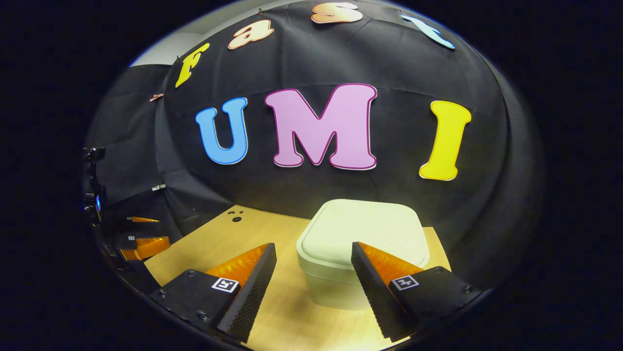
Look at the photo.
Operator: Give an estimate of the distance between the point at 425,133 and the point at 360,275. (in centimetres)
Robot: approx. 45.7 cm
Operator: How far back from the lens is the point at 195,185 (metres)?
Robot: approx. 0.747 m
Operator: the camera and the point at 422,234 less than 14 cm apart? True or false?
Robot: false
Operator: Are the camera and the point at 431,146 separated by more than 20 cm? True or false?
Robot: true
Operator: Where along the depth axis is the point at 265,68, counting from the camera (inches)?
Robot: approx. 15.0 in
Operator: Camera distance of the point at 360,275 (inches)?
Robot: approx. 4.0 in
